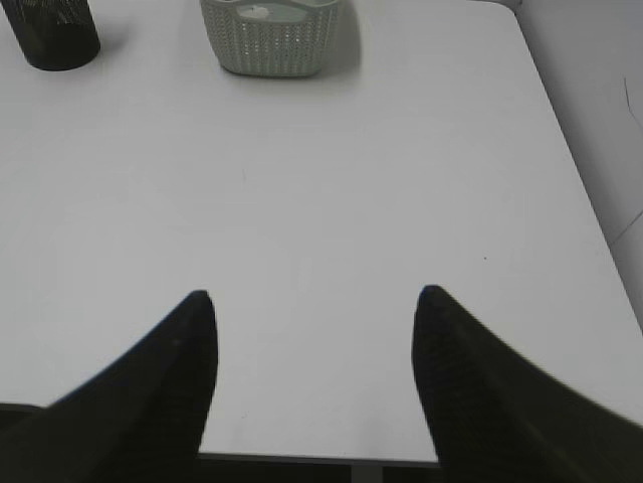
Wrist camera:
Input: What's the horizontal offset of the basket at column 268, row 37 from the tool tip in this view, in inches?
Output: 1.6 in to the left.
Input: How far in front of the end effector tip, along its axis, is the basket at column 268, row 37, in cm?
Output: 41.9 cm.
